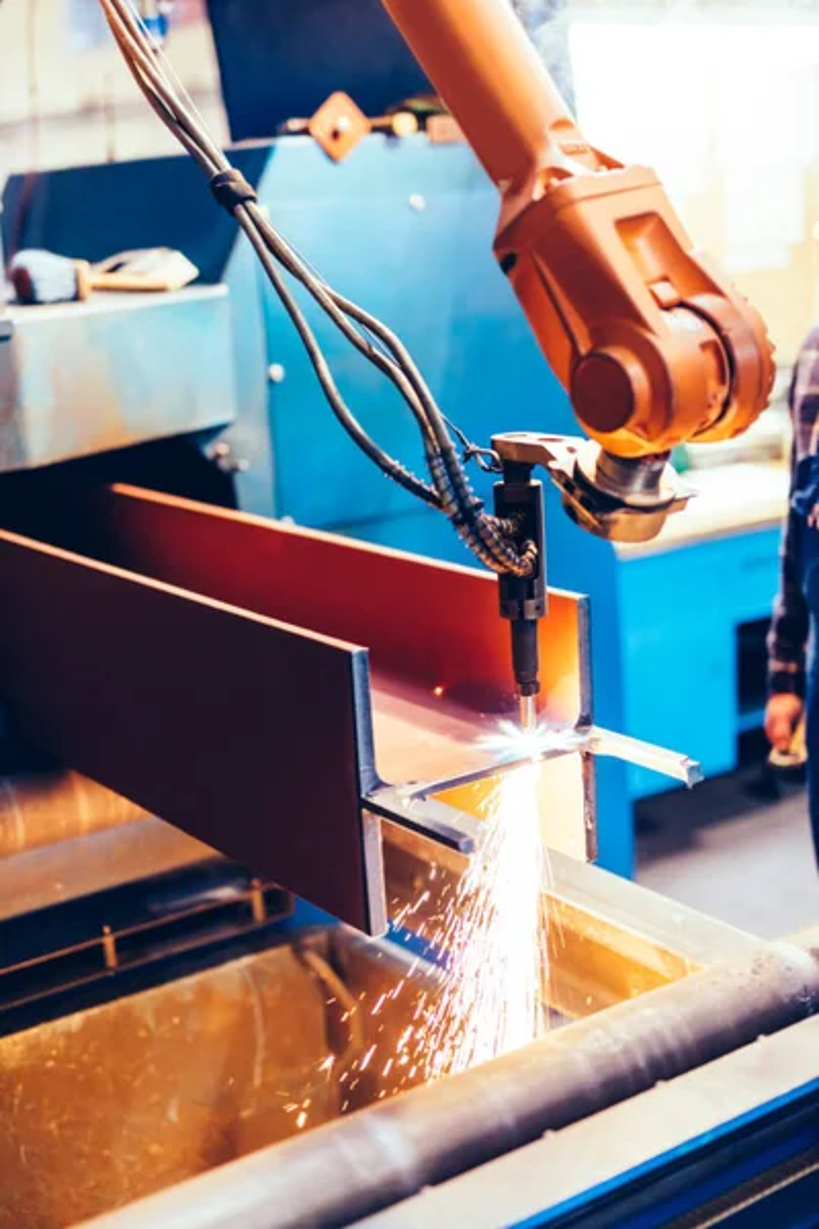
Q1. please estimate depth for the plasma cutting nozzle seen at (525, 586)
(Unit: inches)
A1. 97 inches from the camera.

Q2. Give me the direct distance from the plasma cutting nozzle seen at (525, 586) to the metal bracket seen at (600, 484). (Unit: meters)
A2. Approximately 0.21 meters.

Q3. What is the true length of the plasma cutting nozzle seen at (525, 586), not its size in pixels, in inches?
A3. Looks like 12 inches.

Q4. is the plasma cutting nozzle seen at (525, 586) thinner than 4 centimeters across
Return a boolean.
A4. false

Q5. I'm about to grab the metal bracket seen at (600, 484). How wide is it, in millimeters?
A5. Looks like 83 millimeters.

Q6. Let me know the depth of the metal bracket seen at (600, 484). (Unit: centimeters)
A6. I'd estimate 230 centimeters.

